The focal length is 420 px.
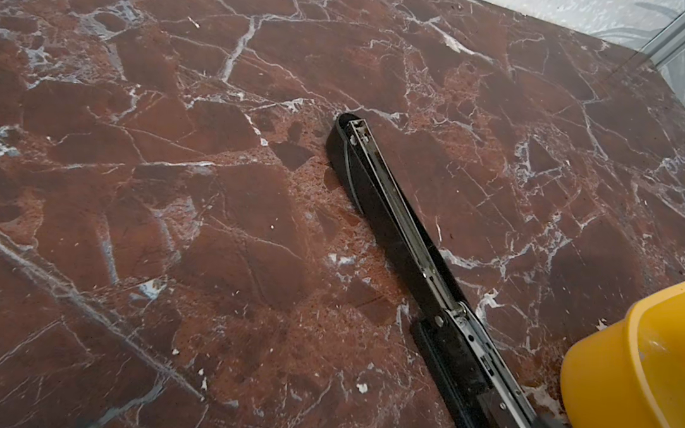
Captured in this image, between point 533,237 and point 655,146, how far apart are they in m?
0.310

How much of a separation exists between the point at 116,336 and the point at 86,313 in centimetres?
1.7

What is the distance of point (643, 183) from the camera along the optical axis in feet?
1.612

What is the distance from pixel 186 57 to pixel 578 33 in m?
0.584

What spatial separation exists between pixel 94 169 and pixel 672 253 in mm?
514

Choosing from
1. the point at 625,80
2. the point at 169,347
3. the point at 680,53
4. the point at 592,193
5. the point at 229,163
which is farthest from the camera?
the point at 680,53

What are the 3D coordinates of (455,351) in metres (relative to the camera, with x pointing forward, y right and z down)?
(0.252, 0.064, 0.073)

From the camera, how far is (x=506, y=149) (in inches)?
16.26

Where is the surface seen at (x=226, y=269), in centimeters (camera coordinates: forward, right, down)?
(23.7, -6.6, 2.9)

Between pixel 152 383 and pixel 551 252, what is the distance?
315 millimetres

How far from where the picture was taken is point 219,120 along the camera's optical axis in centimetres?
28.4

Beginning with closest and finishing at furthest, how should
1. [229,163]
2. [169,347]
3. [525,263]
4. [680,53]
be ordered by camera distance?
1. [169,347]
2. [229,163]
3. [525,263]
4. [680,53]

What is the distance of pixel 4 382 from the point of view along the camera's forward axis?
0.564 ft

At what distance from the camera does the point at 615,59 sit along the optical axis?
644 mm

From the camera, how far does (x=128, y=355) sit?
7.73 inches

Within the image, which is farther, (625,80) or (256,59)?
(625,80)

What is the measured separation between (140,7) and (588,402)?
389mm

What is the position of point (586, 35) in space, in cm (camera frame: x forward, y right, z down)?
(64.2, 35.6, -24.6)

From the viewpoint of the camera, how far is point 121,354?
0.641 ft

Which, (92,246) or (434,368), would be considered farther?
(434,368)

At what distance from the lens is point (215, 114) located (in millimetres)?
285

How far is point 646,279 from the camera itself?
1.325 ft

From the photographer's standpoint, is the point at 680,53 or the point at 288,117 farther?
the point at 680,53
